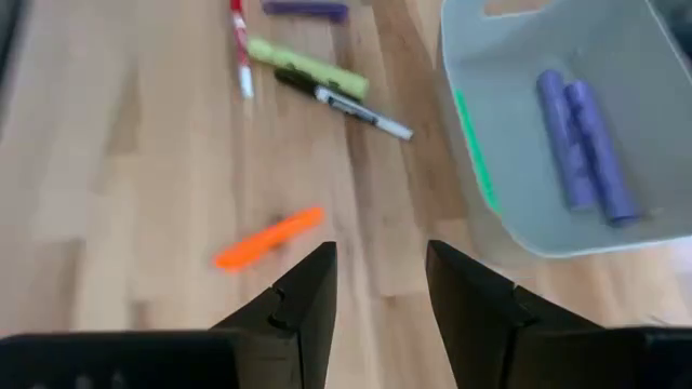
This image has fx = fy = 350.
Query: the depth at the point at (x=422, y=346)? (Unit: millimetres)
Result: 243 mm
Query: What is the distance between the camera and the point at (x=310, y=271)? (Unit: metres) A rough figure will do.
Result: 0.08 m
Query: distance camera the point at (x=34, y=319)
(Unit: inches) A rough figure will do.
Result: 10 in
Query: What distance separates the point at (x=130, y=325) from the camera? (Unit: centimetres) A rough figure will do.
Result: 26 cm
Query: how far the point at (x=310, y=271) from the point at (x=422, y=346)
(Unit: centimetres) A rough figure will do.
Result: 19 cm
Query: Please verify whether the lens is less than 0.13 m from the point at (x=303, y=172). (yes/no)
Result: no
